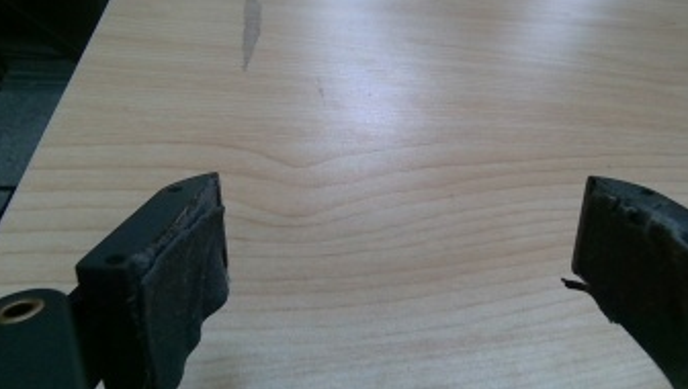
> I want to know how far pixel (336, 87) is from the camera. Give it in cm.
I'd say 20.4 cm.
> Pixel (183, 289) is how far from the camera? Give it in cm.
Somewhere near 7.8 cm.
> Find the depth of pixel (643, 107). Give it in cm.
Estimated at 23.9 cm.
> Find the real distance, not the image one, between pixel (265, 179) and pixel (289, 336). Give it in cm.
Close to 5.9 cm.
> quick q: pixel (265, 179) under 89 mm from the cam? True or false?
false
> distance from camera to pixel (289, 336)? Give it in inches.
4.7 in or so.
